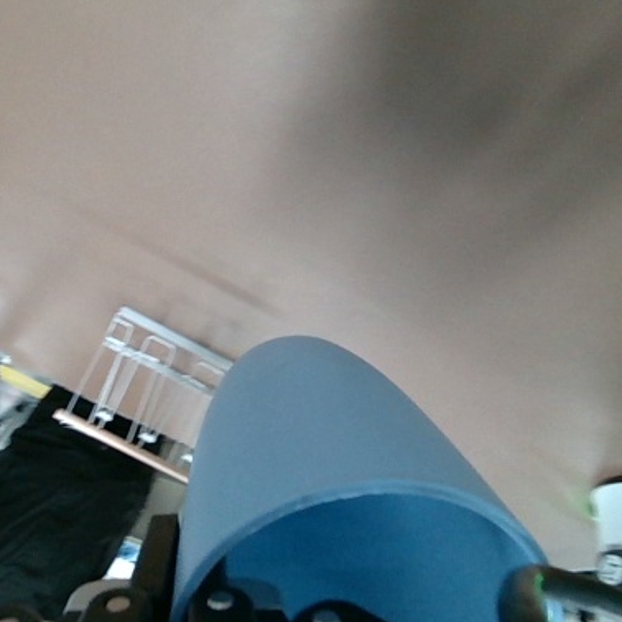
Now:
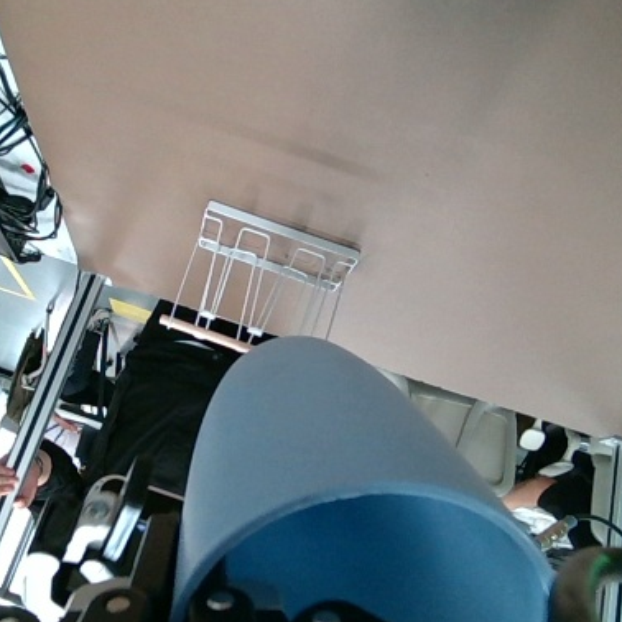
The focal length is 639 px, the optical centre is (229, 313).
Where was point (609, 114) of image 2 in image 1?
[474, 303]
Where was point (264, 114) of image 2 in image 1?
[187, 244]
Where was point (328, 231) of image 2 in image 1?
[229, 351]
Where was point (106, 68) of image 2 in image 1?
[47, 177]
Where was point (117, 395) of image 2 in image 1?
out of view
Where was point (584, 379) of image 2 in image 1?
hidden
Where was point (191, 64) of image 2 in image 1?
[128, 192]
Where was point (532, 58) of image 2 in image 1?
[418, 249]
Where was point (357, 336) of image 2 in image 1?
hidden
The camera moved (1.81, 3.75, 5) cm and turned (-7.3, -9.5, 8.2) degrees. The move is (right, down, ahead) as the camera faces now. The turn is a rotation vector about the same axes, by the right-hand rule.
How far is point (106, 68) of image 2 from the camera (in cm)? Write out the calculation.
Match in image 1: (47, 177)
Lens distortion: small
Without the rotation = (47, 177) rotated by (7.3, 9.5, -8.2) degrees = (130, 116)
Shift in y = 116 - 68 = 48 px
Pixels from centre = 116 - 313 = -197 px
Depth = (focal length * move down - pixels from centre * move ahead) / shift = (639 * 3.75 - (-197) * 5) / 48 = (2396.25 - (-985)) / 48 = 3381.25 / 48 = 70.4 cm
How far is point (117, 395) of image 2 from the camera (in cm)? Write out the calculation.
Match in image 1: out of view, so can't triangulate
Depth by eye ≈ 156.6 cm
